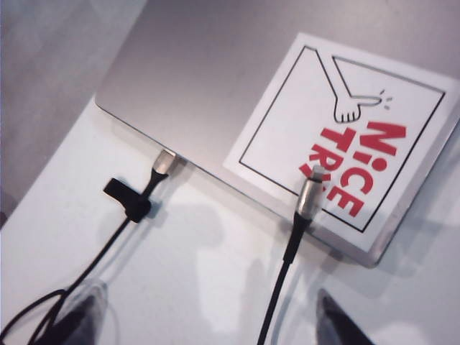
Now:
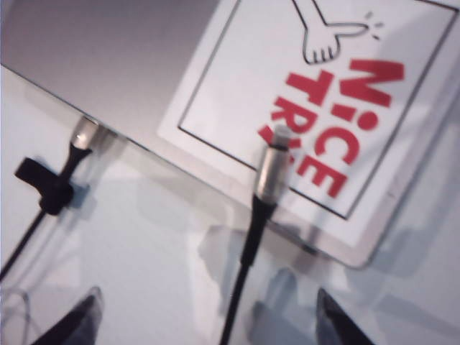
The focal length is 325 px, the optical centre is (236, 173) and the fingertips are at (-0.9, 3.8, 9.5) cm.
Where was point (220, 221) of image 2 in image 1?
[266, 232]
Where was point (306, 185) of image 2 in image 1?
[334, 207]
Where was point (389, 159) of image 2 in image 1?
[394, 191]
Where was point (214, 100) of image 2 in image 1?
[267, 144]
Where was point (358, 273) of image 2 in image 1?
[370, 272]
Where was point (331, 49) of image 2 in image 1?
[354, 114]
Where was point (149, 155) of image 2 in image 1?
[213, 180]
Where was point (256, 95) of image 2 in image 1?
[297, 142]
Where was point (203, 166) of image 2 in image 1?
[256, 190]
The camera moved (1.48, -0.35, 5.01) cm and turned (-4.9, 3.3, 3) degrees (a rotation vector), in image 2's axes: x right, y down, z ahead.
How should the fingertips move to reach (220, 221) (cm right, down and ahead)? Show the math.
In image 1: (266, 232)
Lens distortion: small
Without the rotation = (266, 232) rotated by (4.9, -3.3, -3) degrees = (249, 202)
Disparity in x = 249 - 220 = 29 px
Pixels from centre = 249 - 236 = 13 px
Depth = (focal length · move right - pixels from centre · move ahead) / disparity = (325 · 1.48 - 13 · 5.01) / 29 = (481 - 65.13) / 29 = 415.87 / 29 = 14.3 cm
Right of the camera = (x - centre x) · depth / focal length = (220 - 236) · 14.3 / 325 = -0.7 cm
Down from the camera = (y - centre y) · depth / focal length = (221 - 173) · 14.3 / 325 = 2.1 cm
From the fingertips = (right, down, depth) - fingertips = (-0.7, 2.1, 14.3) - (-0.9, 3.8, 9.5) = (0.2, -1.7, 4.8) cm
Between the fingers? no
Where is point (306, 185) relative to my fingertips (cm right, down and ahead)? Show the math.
In image 1: (334, 207)
Lens distortion: small
Without the rotation = (334, 207) rotated by (4.9, -3.3, -3) degrees = (314, 174)
Disparity in y = 174 - 185 = -11 px
Pixels from centre = 174 - 173 = 1 px
Depth = (focal length · move down - pixels from centre · move ahead) / disparity = (325 · (-0.35) - 1 · 5.01) / (-11) = (-113.75 - 5.01) / (-11) = -118.76 / (-11) = 10.8 cm
Right of the camera = (x - centre x) · depth / focal length = (306 - 236) · 10.8 / 325 = 2.3 cm
Down from the camera = (y - centre y) · depth / focal length = (185 - 173) · 10.8 / 325 = 0.4 cm
From the fingertips = (right, down, depth) - fingertips = (2.3, 0.4, 10.8) - (-0.9, 3.8, 9.5) = (3.2, -3.4, 1.3) cm
Between the fingers? no
